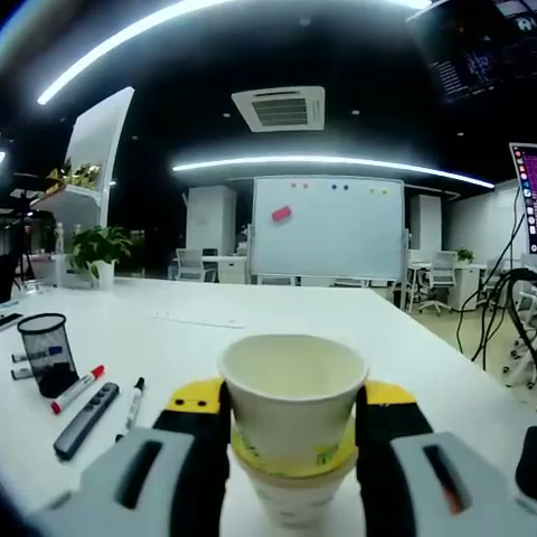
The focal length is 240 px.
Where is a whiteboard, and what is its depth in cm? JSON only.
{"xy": [341, 232], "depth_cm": 130.6}
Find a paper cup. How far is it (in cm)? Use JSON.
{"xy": [293, 385], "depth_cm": 12.7}
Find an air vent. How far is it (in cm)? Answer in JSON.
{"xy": [276, 109], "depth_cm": 219.8}
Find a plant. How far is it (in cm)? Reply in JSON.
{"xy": [107, 245], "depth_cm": 84.7}
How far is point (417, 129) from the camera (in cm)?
251.8
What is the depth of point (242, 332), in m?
0.504
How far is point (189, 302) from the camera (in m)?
0.746
